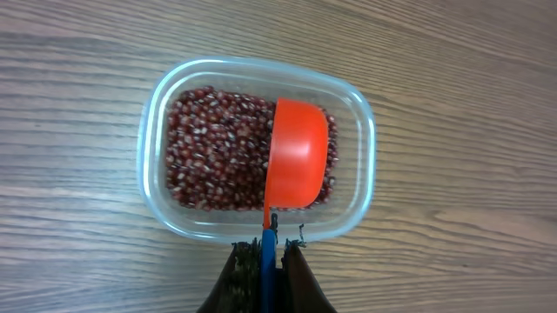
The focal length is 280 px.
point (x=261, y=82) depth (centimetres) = 19.4
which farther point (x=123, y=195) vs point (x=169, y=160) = point (x=123, y=195)
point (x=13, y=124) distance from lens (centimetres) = 20.3
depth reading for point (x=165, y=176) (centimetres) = 19.2
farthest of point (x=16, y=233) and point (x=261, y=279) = point (x=16, y=233)
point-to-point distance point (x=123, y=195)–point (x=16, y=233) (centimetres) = 7.3
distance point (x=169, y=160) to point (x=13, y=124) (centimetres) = 12.1
